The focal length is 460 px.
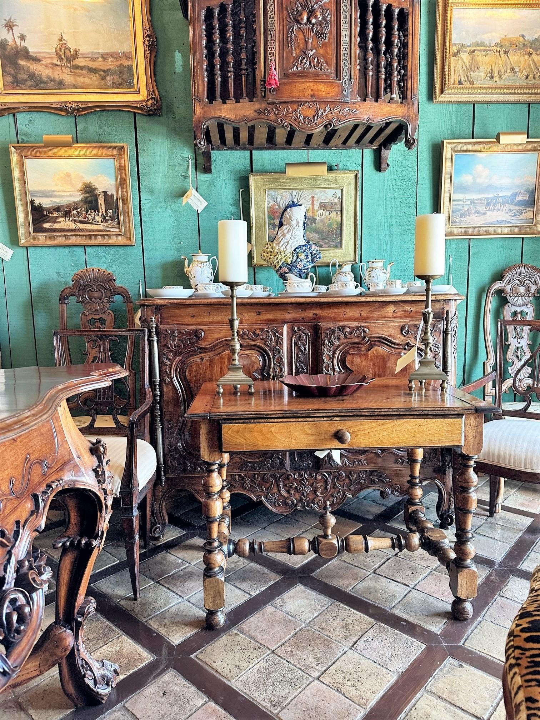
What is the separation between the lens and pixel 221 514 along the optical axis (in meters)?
2.16

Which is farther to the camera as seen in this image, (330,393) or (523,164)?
(523,164)

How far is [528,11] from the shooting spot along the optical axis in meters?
2.91

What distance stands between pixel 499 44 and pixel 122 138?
8.15 feet

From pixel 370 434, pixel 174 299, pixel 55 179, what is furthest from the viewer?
pixel 55 179

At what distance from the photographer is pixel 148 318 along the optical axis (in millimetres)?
2439

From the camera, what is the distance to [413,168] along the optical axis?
306 centimetres

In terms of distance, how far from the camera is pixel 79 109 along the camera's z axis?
2.86 m

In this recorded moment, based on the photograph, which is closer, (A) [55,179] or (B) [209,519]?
(B) [209,519]

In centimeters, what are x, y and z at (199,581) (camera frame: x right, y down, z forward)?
(-32, 101, 210)

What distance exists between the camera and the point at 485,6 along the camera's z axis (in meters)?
2.89

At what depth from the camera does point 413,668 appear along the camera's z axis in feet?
5.07

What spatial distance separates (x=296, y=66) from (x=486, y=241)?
1730 millimetres

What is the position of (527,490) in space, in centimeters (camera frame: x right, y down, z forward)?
(169, 85, 302)

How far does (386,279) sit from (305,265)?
0.51m

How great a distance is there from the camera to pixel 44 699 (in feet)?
4.87

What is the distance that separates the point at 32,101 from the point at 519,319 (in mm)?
3293

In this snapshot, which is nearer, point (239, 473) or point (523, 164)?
point (239, 473)

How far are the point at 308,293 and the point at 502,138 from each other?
176 centimetres

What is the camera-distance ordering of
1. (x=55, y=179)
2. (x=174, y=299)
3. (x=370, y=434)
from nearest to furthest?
(x=370, y=434) < (x=174, y=299) < (x=55, y=179)

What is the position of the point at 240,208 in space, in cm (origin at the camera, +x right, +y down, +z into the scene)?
(-19, -100, 302)

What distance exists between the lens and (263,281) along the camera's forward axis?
308cm

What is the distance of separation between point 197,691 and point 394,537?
37.7 inches
